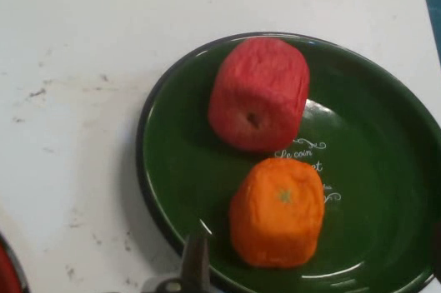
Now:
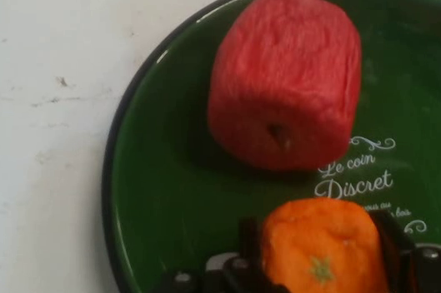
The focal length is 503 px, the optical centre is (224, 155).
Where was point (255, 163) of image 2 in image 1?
[235, 143]
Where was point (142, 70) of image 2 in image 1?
[167, 73]
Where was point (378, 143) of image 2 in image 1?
[315, 144]
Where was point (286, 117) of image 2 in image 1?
[261, 107]
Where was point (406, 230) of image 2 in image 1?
[328, 198]
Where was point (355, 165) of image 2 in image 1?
[299, 155]
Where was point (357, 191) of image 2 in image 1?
hidden
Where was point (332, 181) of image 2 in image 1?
hidden
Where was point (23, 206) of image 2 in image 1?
[73, 152]
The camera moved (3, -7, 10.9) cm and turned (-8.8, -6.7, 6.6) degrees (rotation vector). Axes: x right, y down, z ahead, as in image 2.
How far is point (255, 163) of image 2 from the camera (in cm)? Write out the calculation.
Same point in image 1: (235, 143)
Lens distortion: small
Without the rotation = (235, 143) rotated by (8.8, 6.7, -6.6) degrees = (289, 60)
Parallax in y = 60 - 163 = -103 px
Pixels from centre = 60 - 155 = -95 px
Depth = (focal length * move down - pixels from centre * move ahead) / parallax = (503 * (-7) - (-95) * 10.9) / (-103) = (-3521 - (-1035.5)) / (-103) = -2485.5 / (-103) = 24.1 cm
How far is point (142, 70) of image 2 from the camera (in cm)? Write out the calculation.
Same point in image 1: (167, 73)
Lens distortion: small
Without the rotation = (167, 73) rotated by (8.8, 6.7, -6.6) degrees = (211, -4)
Parallax in y = -4 - 70 = -74 px
Pixels from centre = -4 - 155 = -159 px
Depth = (focal length * move down - pixels from centre * move ahead) / parallax = (503 * (-7) - (-159) * 10.9) / (-74) = (-3521 - (-1733.1)) / (-74) = -1787.9 / (-74) = 24.2 cm
